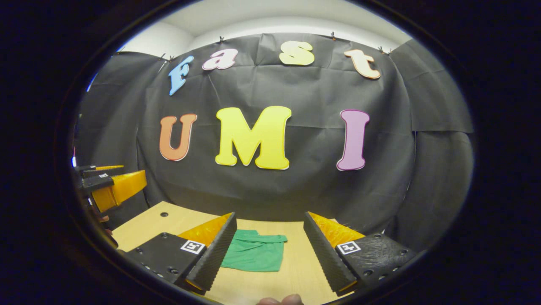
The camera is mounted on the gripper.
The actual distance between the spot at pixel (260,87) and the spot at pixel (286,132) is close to 282 millimeters.
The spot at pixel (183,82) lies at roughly 595 millimeters from the camera.
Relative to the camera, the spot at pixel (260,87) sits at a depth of 574 millimeters.
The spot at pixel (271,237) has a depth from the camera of 515 millimeters.
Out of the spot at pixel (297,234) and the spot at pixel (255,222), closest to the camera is the spot at pixel (297,234).
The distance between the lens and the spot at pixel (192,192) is 617 millimeters.
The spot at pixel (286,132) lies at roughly 565 millimeters from the camera.
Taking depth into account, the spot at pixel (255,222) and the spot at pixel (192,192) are 387 millimeters apart.
